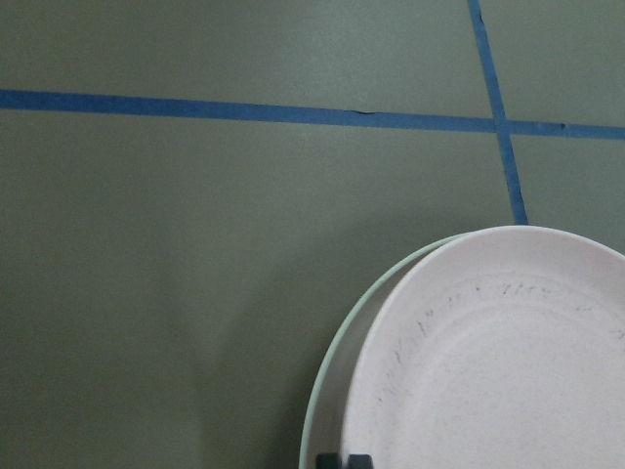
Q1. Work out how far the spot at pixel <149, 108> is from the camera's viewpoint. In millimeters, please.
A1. 230mm

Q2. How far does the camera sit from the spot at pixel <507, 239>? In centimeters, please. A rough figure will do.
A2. 22cm

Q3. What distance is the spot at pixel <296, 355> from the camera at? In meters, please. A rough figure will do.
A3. 0.22m

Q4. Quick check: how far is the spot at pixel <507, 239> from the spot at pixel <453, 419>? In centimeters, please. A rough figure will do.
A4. 9cm

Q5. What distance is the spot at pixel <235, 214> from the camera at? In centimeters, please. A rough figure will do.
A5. 23cm

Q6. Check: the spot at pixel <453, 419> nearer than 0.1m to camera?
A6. nope

